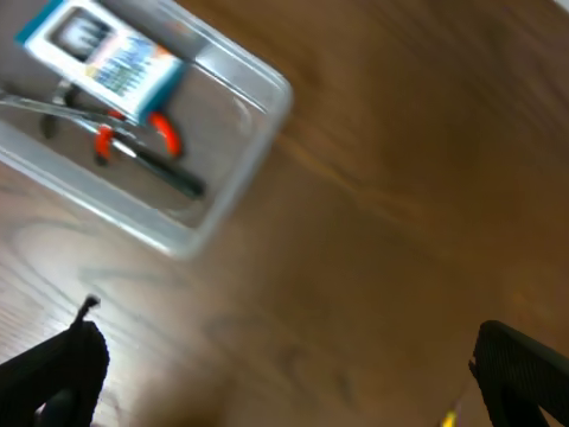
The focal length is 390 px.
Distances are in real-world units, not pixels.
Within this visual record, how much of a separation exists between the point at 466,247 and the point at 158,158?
15.17 inches

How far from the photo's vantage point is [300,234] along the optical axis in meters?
0.449

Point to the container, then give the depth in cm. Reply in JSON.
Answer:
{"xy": [255, 119], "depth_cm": 43.5}

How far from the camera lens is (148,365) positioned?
1.412ft

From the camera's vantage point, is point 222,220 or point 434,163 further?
point 434,163

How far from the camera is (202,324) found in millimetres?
437

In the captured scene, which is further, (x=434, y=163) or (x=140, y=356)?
(x=434, y=163)

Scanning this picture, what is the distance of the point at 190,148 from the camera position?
0.427 meters

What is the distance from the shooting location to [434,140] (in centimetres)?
46.8

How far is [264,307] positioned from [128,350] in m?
0.158

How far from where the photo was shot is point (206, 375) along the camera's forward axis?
440mm

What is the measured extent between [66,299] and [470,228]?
478 mm

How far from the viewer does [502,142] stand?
1.578ft

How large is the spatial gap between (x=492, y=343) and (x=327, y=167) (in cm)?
37.2

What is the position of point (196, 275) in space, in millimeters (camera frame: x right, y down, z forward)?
(-99, 70, 434)

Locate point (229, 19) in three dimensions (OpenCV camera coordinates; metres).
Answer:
(-0.061, -0.217, 0.427)

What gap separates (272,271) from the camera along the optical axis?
446 millimetres
